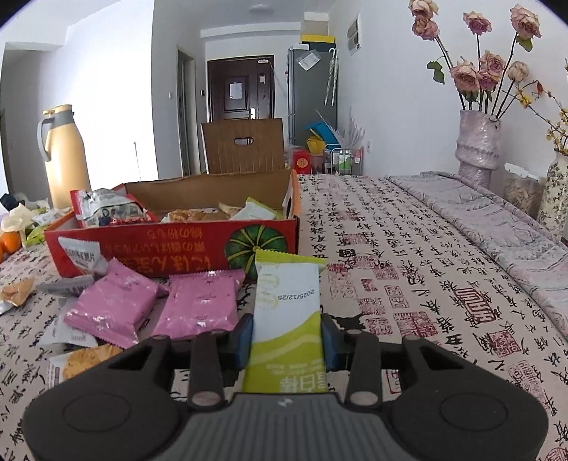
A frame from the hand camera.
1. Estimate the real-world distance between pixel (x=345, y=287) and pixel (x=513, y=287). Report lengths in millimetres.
225 mm
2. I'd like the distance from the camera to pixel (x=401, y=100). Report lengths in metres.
1.274 m
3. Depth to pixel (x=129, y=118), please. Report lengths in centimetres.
240.6 cm
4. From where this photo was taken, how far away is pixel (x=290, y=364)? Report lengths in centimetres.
9.8 cm
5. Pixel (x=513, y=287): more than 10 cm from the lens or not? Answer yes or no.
yes
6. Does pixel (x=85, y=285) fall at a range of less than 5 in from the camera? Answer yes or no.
no
